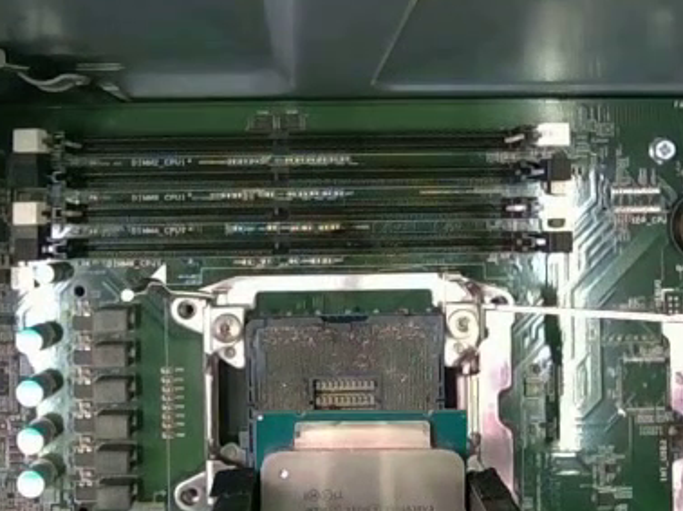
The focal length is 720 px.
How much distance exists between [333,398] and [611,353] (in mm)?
86

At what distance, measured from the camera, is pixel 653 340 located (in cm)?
22.5

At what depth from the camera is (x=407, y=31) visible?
0.151 m

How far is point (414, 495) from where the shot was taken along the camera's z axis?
15.1 cm

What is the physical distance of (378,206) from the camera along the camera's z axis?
21.6 centimetres

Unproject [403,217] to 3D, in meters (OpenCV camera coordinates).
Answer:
(0.019, -0.012, 0.216)

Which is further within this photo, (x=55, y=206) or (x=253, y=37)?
(x=55, y=206)

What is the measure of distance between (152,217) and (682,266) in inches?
6.40

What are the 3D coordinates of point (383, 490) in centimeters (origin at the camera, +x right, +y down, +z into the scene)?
(0.9, 4.8, 15.1)

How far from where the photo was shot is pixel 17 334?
0.205 m

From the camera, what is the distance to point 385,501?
0.151 m

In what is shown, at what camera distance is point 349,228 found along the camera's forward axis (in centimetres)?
21.6

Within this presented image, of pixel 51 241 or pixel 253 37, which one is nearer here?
pixel 253 37

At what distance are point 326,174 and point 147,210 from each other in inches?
2.14

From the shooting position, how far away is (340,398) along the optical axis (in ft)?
0.713

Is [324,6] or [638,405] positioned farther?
[638,405]

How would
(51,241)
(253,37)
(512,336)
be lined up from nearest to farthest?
1. (253,37)
2. (51,241)
3. (512,336)

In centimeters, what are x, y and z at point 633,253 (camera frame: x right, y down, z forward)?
(9.0, -0.1, 22.3)

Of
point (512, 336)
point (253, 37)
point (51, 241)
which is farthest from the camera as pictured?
point (512, 336)

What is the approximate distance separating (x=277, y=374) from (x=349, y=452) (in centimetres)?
6.6

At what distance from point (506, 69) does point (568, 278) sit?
0.070 metres

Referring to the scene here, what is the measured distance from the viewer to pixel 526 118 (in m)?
0.218

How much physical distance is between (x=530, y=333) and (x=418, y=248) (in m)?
0.043
